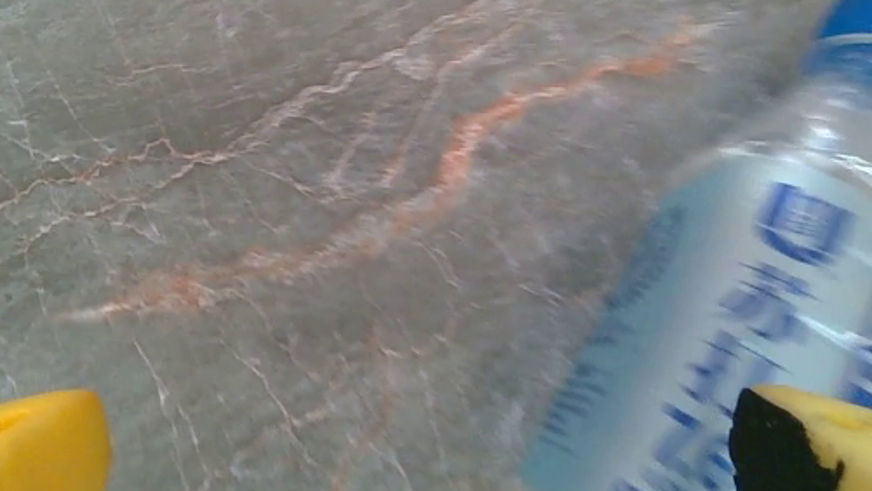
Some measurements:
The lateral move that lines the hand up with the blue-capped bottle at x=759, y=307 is 6.0cm to the right.
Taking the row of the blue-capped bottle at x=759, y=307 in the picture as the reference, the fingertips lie below it.
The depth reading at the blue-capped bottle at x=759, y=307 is 11.8cm.
